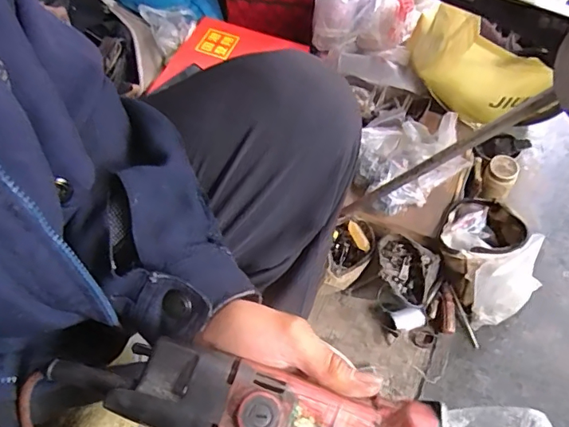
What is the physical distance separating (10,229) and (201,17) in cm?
69.7

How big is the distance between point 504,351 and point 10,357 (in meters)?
0.60

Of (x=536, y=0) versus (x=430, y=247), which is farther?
(x=430, y=247)

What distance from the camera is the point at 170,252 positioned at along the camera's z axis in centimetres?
31.5

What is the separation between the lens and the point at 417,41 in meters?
0.78

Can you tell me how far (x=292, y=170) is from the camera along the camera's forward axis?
359 mm

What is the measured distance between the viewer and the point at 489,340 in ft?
2.22

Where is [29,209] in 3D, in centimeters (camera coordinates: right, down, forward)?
(-12.2, -0.2, 23.4)

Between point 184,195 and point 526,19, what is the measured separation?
338 mm

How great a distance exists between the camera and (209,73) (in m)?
0.38

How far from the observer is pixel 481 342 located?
26.68 inches

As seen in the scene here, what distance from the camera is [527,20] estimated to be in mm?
429

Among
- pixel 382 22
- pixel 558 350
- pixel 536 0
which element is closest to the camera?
pixel 536 0

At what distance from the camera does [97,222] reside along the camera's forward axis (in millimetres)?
307

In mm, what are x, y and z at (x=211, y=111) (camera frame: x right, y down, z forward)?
(-54, -75, 362)

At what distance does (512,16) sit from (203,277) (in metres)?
0.36

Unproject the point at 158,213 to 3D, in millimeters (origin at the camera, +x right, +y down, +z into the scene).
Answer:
(-81, 0, 315)

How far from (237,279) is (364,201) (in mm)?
375

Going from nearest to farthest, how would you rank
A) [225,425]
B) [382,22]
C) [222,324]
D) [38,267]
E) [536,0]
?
[38,267]
[225,425]
[222,324]
[536,0]
[382,22]

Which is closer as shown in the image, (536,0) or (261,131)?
(261,131)

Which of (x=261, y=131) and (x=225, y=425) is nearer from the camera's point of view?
(x=225, y=425)

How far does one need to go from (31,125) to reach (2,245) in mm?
64

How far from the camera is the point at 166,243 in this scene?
31.5cm
